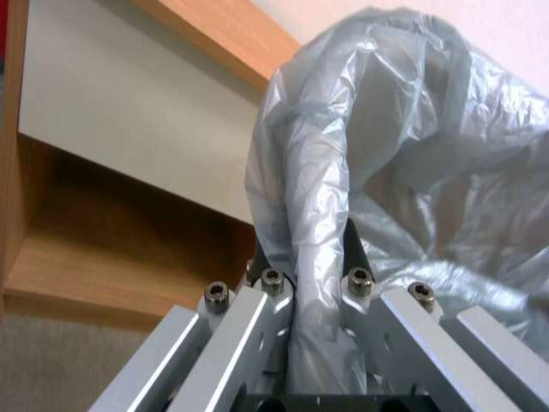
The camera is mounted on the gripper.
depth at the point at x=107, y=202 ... 55.5 cm.
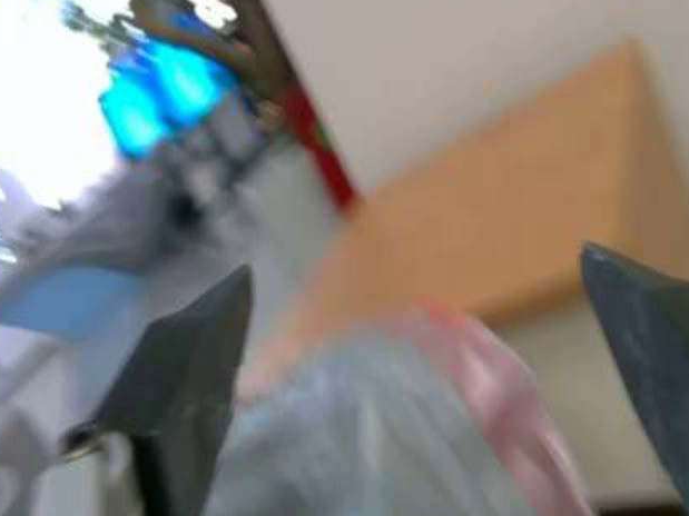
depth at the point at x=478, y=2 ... 63.8 cm.
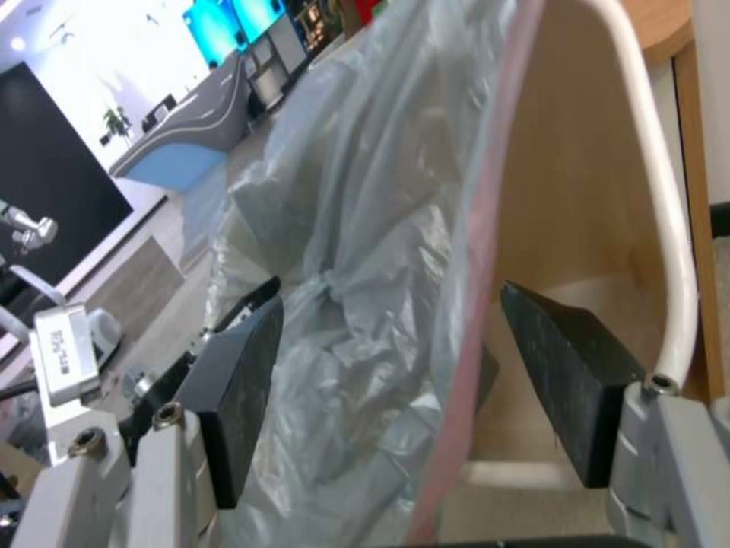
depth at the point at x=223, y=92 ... 528.7 cm.
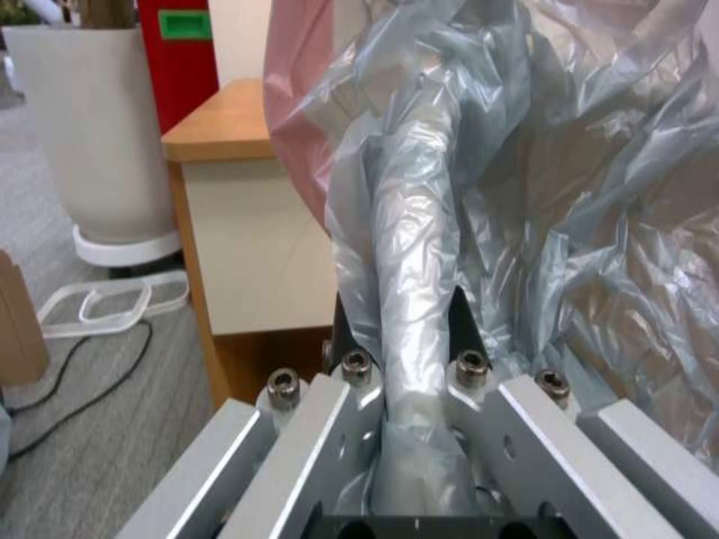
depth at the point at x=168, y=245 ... 100.3 cm.
